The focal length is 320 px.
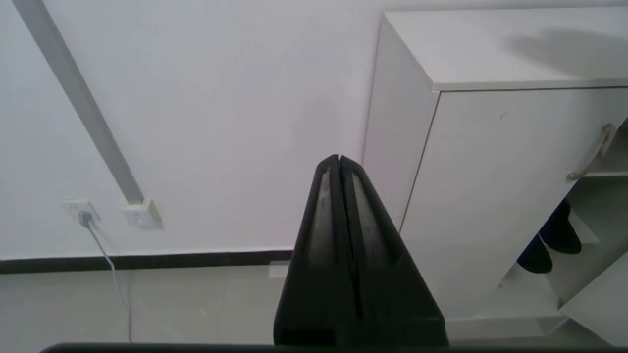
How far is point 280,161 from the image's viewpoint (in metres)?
0.70

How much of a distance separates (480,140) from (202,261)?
0.83 m

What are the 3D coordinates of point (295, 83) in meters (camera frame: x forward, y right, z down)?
(0.576, -0.031, -0.173)

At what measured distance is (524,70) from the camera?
0.32 meters

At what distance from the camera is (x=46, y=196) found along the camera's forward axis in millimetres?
753

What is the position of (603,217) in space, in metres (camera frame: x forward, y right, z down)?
(0.641, 0.585, 0.074)

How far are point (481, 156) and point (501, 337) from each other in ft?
2.32

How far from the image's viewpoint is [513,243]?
51.4 centimetres

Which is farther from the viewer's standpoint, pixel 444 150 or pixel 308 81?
pixel 308 81

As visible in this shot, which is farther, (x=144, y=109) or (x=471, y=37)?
(x=144, y=109)

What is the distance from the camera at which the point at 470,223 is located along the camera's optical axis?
45.8cm

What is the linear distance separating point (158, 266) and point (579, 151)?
39.79 inches

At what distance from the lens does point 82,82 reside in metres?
0.56

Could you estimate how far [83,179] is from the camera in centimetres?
71.9

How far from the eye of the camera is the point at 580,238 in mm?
657

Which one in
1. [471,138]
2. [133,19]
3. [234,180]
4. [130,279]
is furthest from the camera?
[130,279]

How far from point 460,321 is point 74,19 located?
101.9 centimetres
